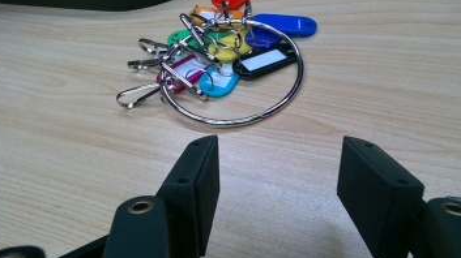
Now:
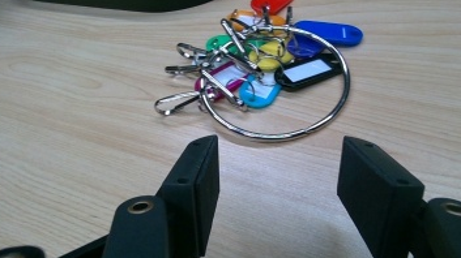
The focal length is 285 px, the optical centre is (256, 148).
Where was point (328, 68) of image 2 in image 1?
[284, 57]
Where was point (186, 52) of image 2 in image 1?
[148, 47]
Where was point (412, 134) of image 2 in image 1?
[359, 114]
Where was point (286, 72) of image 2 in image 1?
[244, 62]
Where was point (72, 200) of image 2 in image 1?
[35, 192]
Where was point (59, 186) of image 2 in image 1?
[22, 181]
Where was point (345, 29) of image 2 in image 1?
[300, 20]
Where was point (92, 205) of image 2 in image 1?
[55, 196]
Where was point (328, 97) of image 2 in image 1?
[283, 83]
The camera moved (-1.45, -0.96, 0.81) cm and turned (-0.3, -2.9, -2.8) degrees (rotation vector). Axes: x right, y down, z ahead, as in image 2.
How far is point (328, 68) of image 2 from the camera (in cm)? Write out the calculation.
Match in image 1: (284, 57)
Lens distortion: small
With the camera's turn undone = (284, 57) rotated by (0.3, 2.9, 2.8) degrees = (303, 57)
Shift in x = 303 − 328 = -25 px
Pixels from centre = 303 − 256 = 47 px
Depth = (focal length × move right − pixels from centre × move ahead) ÷ shift = (285 × (-1.45) − 47 × 0.81) ÷ (-25) = (-413.25 − 38.07) ÷ (-25) = -451.32 ÷ (-25) = 18.1 cm
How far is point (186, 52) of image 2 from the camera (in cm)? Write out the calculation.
Match in image 1: (148, 47)
Lens distortion: small
With the camera's turn undone = (148, 47) rotated by (0.3, 2.9, 2.8) degrees = (169, 42)
Shift in x = 169 − 186 = -17 px
Pixels from centre = 169 − 256 = -87 px
Depth = (focal length × move right − pixels from centre × move ahead) ÷ shift = (285 × (-1.45) − (-87) × 0.81) ÷ (-17) = (-413.25 − (-70.47)) ÷ (-17) = -342.78 ÷ (-17) = 20.2 cm
